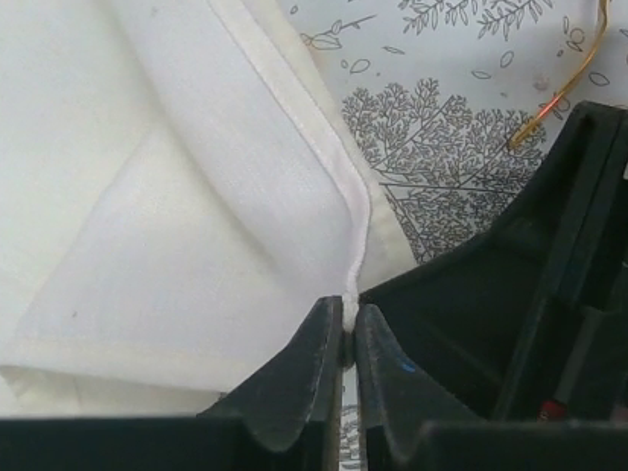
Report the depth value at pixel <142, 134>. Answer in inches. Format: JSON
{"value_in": 9.7}
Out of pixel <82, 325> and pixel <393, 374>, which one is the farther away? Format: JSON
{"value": "pixel <82, 325>"}
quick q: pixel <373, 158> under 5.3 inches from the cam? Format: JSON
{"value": false}
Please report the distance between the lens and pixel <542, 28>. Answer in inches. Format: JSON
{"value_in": 9.3}
